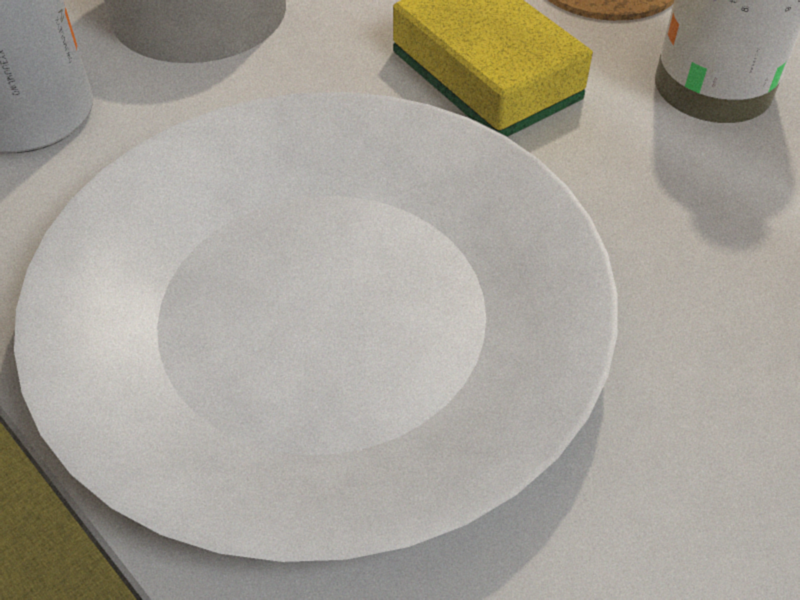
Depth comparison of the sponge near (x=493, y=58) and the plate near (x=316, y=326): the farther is the sponge.
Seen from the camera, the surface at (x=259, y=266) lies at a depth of 0.408 m.
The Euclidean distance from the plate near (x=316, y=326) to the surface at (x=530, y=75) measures 0.164 m.
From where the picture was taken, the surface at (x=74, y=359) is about 0.362 m away.
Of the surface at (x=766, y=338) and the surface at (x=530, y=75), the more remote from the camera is the surface at (x=530, y=75).
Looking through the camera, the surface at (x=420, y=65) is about 0.494 m away.
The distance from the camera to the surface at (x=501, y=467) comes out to 0.329 m.
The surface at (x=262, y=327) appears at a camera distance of 0.387 m.
